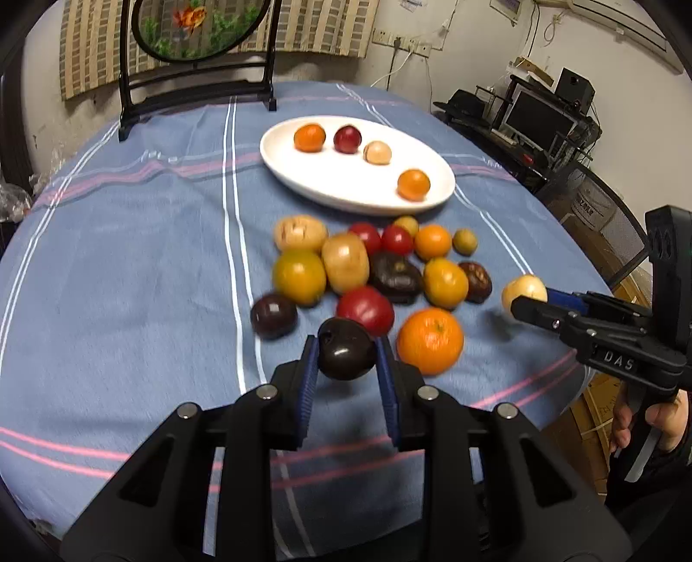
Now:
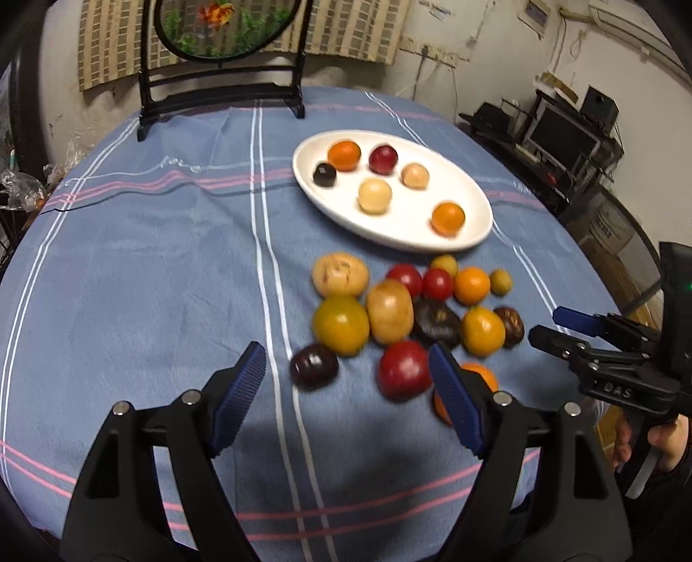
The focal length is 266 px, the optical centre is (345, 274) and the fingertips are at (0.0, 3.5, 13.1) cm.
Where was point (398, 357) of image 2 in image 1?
[354, 301]
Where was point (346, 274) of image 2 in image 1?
[303, 230]
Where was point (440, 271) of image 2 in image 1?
[399, 229]
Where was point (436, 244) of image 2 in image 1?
[396, 206]
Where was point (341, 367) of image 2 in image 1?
[301, 317]
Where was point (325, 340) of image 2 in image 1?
[284, 288]
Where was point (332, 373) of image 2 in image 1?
[290, 319]
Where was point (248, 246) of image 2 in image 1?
[218, 217]
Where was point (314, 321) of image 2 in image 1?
[274, 273]
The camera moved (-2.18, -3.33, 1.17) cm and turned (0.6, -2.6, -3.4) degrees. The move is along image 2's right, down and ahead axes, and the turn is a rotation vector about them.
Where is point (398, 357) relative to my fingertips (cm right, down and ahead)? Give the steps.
Match in image 1: (354, 301)
Lens distortion: too large to triangulate
Estimated depth ≈ 15.6 cm
Right of the camera ≈ 3.3 cm
Down from the camera ≈ 5.1 cm
Offset = (right, down, depth) − fingertips = (3.3, 5.1, 15.6) − (0.0, 3.5, 13.1) = (3.3, 1.6, 2.5) cm
Between the fingers? no
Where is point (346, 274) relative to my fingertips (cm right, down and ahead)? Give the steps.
Match in image 1: (303, 230)
Lens distortion: small
With the camera's turn undone = (303, 230) rotated by (-0.6, 2.6, 3.4) degrees = (318, 231)
Parallax in y = 231 − 274 = -43 px
Pixels from centre = 231 − 274 = -43 px
Depth = (focal length × move down − pixels from centre × move ahead) ÷ parallax = (266 × (-3.33) − (-43) × 1.17) ÷ (-43) = (-885.78 − (-50.31)) ÷ (-43) = -835.47 ÷ (-43) = 19.4 cm
Right of the camera = (x − centre x) × depth ÷ focal length = (346 − 345) × 19.4 ÷ 266 = 0.1 cm
Down from the camera = (y − centre y) × depth ÷ focal length = (274 − 274) × 19.4 ÷ 266 = 0.0 cm
Offset = (right, down, depth) − fingertips = (0.1, 0.0, 19.4) − (0.0, 3.5, 13.1) = (0.1, -3.5, 6.3) cm
Between the fingers? no
